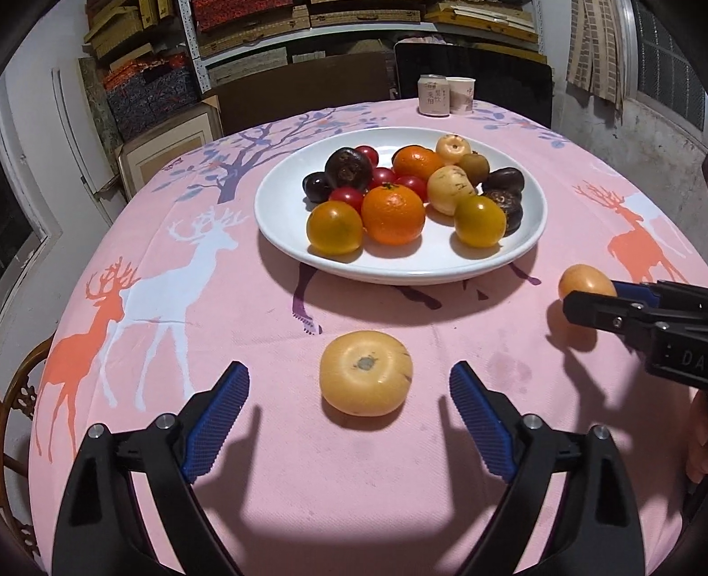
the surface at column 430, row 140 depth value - 0.293 metres.
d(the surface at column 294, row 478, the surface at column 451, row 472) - 0.074 metres.
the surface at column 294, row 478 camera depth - 0.106 metres.
